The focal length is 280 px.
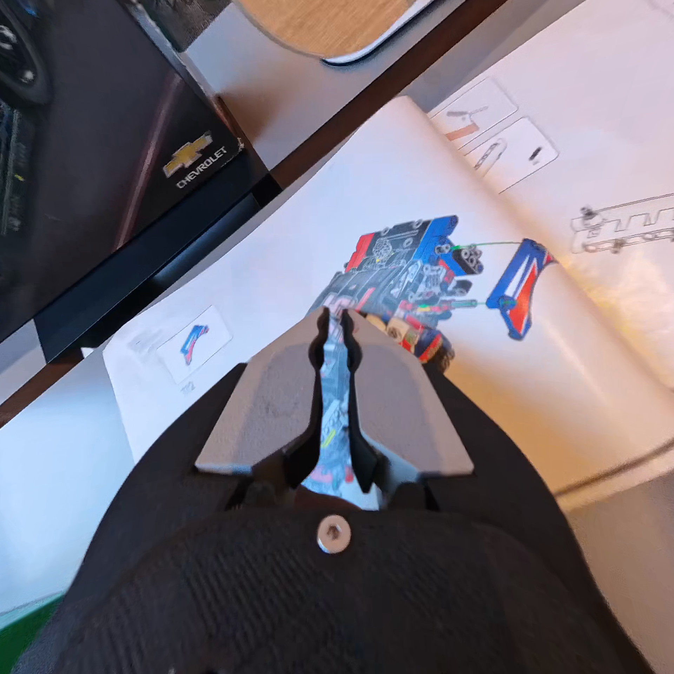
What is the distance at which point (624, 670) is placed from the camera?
0.130 ft

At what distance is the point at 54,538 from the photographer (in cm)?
22.2

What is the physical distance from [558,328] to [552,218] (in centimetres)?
6.7

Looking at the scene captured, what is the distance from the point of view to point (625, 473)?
0.311 feet

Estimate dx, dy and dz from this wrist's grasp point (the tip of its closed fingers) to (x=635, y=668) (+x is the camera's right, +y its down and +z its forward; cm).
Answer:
(4.2, 6.2, -11.2)

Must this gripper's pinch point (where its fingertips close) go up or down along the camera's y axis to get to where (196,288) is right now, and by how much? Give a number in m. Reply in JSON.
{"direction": "up", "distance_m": 0.020}

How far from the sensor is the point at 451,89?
16.7cm

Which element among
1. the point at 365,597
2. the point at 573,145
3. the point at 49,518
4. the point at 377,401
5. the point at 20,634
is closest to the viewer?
the point at 365,597

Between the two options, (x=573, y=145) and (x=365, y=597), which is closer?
(x=365, y=597)

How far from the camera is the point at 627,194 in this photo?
0.13m

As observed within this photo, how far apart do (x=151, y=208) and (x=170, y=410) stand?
15.5 cm

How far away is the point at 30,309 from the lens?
252mm

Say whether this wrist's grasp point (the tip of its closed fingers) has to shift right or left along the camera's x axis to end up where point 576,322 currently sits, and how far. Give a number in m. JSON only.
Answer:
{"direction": "right", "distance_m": 0.093}

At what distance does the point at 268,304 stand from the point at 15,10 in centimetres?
15.6

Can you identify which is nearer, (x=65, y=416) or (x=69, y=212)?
(x=69, y=212)

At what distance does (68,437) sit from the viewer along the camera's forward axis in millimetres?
231

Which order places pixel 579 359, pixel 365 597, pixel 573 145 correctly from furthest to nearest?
pixel 573 145, pixel 579 359, pixel 365 597

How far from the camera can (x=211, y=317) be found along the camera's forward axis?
19.0 centimetres

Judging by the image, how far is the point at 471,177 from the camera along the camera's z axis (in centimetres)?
13.9

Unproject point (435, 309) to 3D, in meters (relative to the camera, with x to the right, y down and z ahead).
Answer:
(0.046, -0.013, 0.132)

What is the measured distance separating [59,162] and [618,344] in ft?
0.98

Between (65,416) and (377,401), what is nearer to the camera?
(377,401)

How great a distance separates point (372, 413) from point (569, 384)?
8.3 centimetres

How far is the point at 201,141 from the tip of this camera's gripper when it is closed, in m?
0.15

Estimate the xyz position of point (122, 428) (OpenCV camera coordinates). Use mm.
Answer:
(-163, 70, 216)

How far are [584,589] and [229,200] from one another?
0.25 meters

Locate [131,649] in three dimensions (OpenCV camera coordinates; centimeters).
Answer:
(-2.8, 4.2, 3.8)
